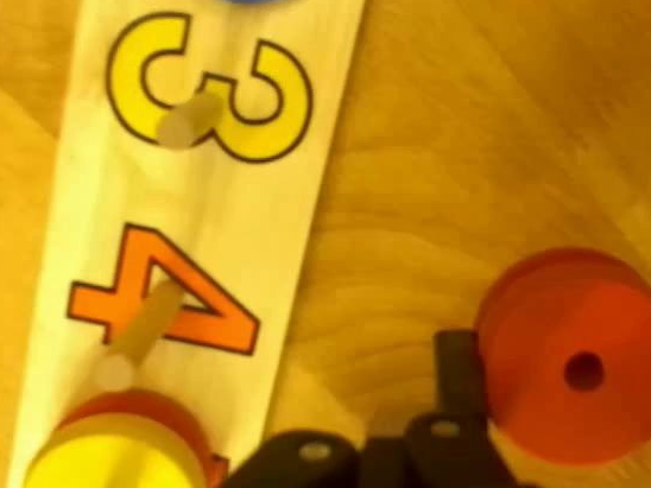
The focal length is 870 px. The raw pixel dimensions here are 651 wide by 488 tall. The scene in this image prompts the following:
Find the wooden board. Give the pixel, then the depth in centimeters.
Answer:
[126, 187], 18.6 centimeters

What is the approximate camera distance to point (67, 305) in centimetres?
19.4

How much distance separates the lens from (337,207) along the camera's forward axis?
199mm

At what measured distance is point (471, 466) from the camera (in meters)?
0.114

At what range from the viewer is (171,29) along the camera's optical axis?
6.97 inches

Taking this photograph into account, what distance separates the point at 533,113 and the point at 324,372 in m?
0.078

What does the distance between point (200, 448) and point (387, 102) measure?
0.087m

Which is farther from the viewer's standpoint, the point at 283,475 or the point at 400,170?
the point at 400,170

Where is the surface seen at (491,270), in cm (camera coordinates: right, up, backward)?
(3.9, -0.6, -20.2)

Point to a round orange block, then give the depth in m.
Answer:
(592, 413), 0.158 m

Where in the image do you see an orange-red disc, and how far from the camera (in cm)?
[182,418], 19.6 cm

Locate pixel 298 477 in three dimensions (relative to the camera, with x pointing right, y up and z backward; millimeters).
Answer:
(-3, -30, -113)

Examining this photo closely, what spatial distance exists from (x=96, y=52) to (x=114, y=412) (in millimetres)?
74

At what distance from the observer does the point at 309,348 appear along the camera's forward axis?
0.208 metres

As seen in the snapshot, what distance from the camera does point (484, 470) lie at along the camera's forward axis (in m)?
0.112

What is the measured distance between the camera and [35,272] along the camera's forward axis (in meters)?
0.205

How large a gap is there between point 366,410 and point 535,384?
0.063 m

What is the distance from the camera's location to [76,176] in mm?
186

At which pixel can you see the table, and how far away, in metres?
(556,81), 0.190 metres

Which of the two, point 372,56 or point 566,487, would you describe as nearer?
point 372,56

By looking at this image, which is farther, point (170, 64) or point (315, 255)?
point (315, 255)
